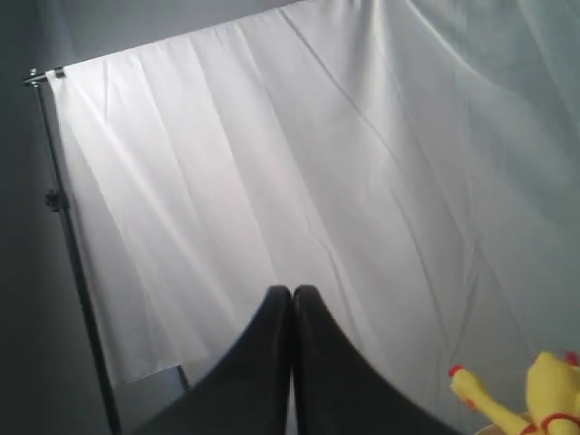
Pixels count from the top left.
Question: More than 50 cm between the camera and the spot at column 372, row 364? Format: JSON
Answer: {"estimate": true}

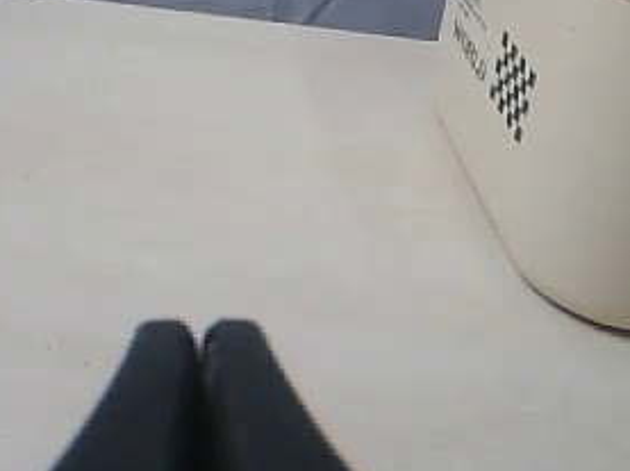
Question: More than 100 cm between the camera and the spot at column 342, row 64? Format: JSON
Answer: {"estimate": false}

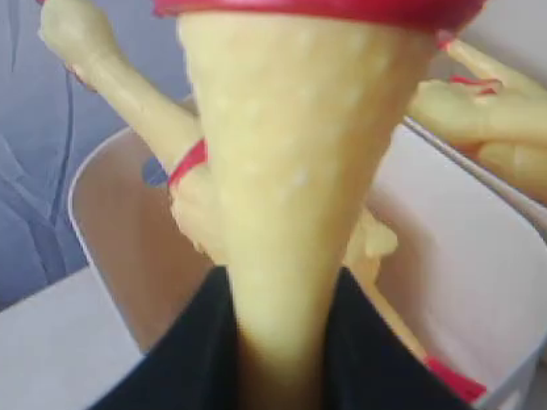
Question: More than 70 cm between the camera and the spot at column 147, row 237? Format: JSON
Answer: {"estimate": false}

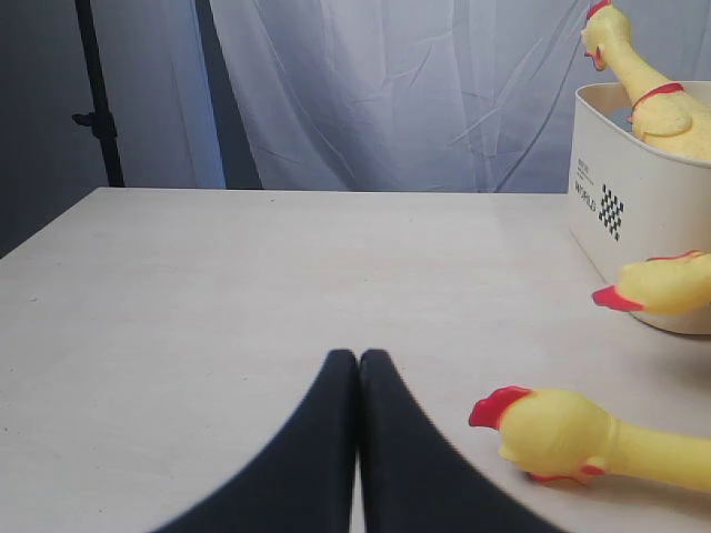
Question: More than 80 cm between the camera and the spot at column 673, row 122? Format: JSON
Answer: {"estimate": false}

